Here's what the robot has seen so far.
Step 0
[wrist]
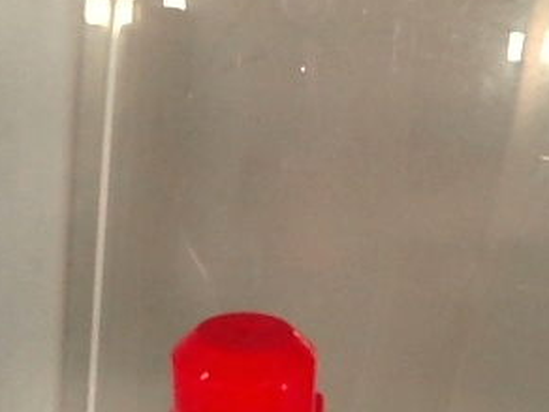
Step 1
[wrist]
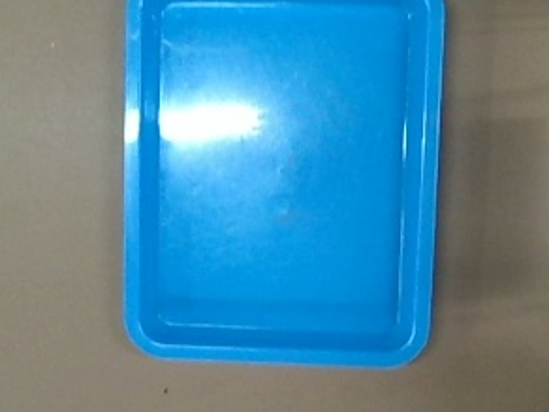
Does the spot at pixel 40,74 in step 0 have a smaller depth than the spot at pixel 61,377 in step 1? yes
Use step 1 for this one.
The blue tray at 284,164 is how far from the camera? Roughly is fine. 64 centimeters
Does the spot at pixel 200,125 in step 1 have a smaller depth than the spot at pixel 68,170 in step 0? no
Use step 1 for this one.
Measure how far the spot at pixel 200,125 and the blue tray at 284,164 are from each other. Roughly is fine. 8 centimeters
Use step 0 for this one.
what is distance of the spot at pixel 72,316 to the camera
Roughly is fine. 28 centimeters
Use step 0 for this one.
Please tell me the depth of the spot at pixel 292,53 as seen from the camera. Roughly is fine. 25 centimeters
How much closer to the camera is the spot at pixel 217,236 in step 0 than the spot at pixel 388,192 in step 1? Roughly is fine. 37 centimeters
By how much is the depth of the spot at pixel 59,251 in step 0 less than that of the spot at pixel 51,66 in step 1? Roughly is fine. 38 centimeters
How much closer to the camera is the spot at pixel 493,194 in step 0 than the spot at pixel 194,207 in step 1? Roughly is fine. 39 centimeters
